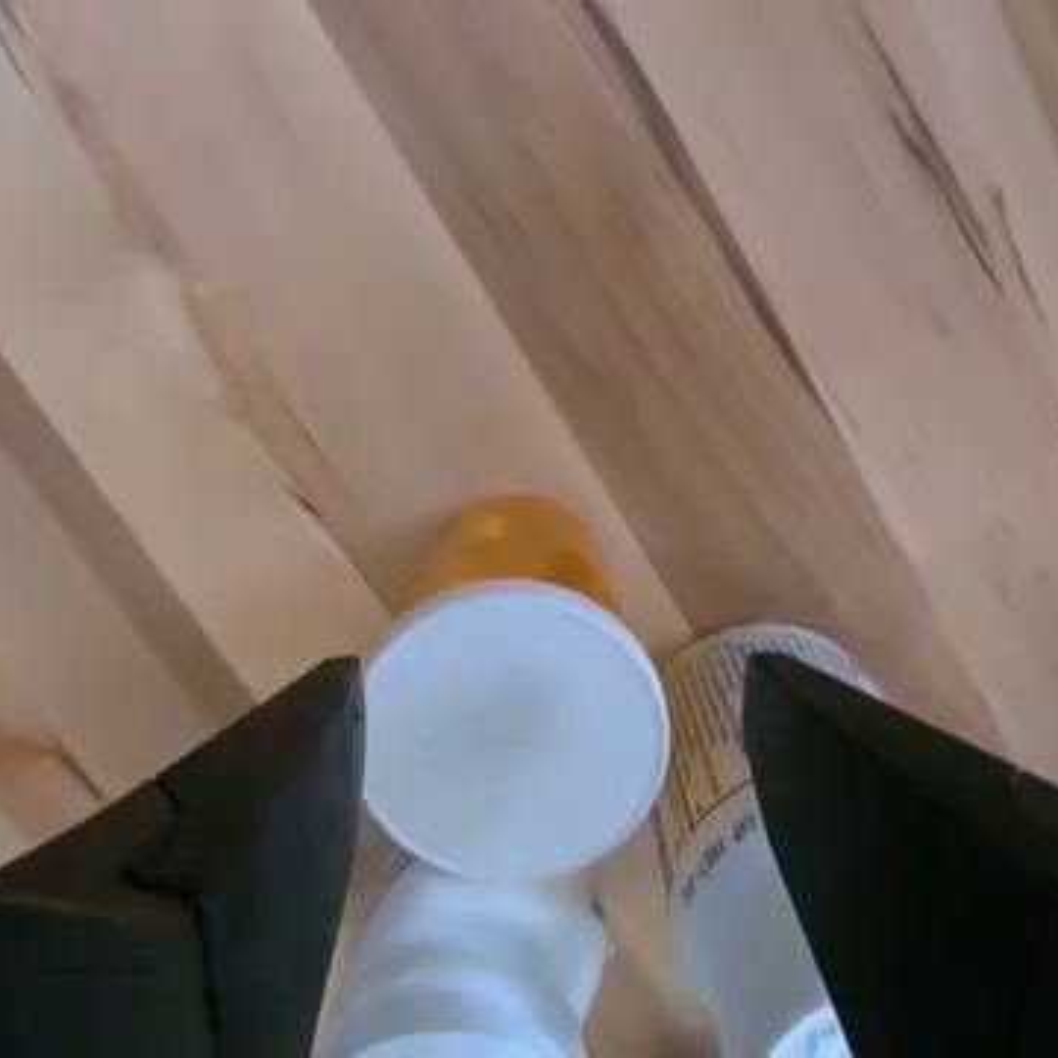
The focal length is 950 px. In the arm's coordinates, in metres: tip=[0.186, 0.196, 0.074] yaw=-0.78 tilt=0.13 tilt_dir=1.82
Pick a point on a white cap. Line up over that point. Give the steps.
White cap: pixel (515, 721)
Spot straight below the gripper: (573, 640)
Gap right in the image: about -0.007 m
Gap up in the image: about -0.011 m
Image right, in the arm's axes = (cos(yaw), sin(yaw)) = (cos(-0.78), sin(-0.78)) = (0.711, -0.703)
Image up, in the arm's axes = (-sin(yaw), cos(yaw)) = (0.703, 0.711)
Move = gap right * image right + gap up * image up = -0.007 * (0.711, -0.703) + (-0.011) * (0.703, 0.711) = (-0.013, -0.003) m
Target = tip + move = (0.186, 0.196) + (-0.013, -0.003) = (0.173, 0.193) m
Distance to move = sqrt((-0.013)^2 + (-0.003)^2) = 0.013 m
Lined up to begin with (within 0.02 m)? 0.013 < 0.02, so yes
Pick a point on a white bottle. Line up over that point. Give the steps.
White bottle: pixel (733, 900)
Spot straight below the gripper: (573, 640)
Gap right in the image: about 0.025 m
Gap up in the image: about -0.043 m
Image right, in the arm's axes = (cos(yaw), sin(yaw)) = (cos(-0.78), sin(-0.78)) = (0.711, -0.703)
Image up, in the arm's axes = (-sin(yaw), cos(yaw)) = (0.703, 0.711)
Move = gap right * image right + gap up * image up = 0.025 * (0.711, -0.703) + (-0.043) * (0.703, 0.711) = (-0.012, -0.048) m
Target = tip + move = (0.186, 0.196) + (-0.012, -0.048) = (0.174, 0.148) m
Distance to move = sqrt((-0.012)^2 + (-0.048)^2) = 0.049 m
Lined up to begin with (within 0.02 m)? 0.049 >= 0.02, so no
